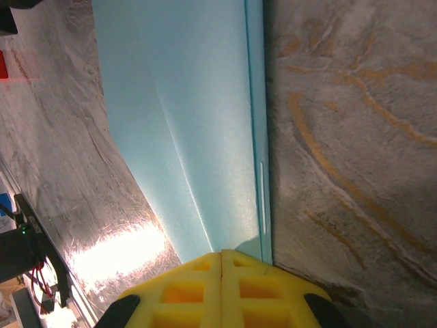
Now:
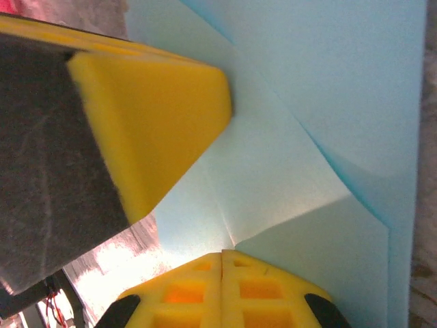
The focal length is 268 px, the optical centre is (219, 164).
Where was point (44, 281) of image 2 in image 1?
[30, 250]
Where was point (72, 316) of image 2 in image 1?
[55, 282]
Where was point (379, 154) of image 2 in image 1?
out of view
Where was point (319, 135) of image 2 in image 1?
out of view
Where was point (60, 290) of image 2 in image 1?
[46, 259]
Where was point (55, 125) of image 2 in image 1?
out of view
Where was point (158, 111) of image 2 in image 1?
out of view
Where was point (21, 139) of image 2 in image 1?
out of view
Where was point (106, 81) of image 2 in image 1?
out of view
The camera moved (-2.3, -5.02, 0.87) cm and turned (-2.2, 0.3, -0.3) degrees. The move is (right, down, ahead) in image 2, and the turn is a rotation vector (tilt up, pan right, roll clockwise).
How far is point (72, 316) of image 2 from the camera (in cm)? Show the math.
Same point in image 1: (55, 282)
Lens distortion: small
With the camera's turn undone = (55, 282) rotated by (2.2, -0.3, 0.3) degrees = (55, 269)
Shift in y = 269 − 316 = -47 px
Pixels from centre = 269 − 164 = 105 px
Depth = (focal length × move down − pixels from centre × move ahead) ÷ shift = (268 × (-5.02) − 105 × 0.87) ÷ (-47) = (-1345.36 − 91.35) ÷ (-47) = -1436.71 ÷ (-47) = 30.6 cm
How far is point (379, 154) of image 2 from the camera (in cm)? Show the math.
Same point in image 1: out of view, so can't triangulate
Estimated depth ≈ 5.2 cm
